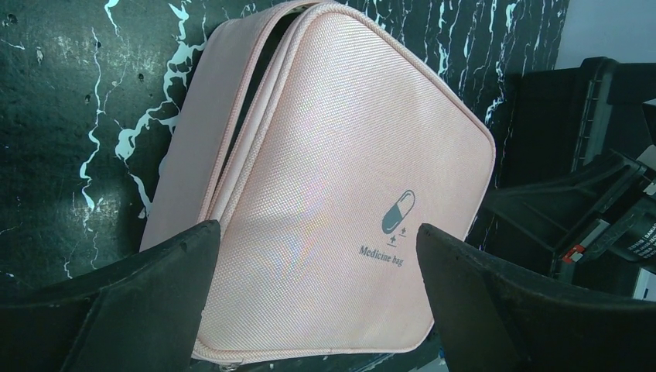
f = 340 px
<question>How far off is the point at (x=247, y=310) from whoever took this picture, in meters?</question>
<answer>Approximately 0.18 meters</answer>
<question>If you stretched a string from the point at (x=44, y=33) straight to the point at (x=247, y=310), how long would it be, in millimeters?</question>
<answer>Approximately 190 millimeters</answer>
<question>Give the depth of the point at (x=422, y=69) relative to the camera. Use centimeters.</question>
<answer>Approximately 23 centimeters</answer>
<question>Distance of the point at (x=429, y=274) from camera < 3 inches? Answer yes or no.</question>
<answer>No</answer>
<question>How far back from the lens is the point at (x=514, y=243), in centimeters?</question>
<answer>Approximately 60 centimeters</answer>
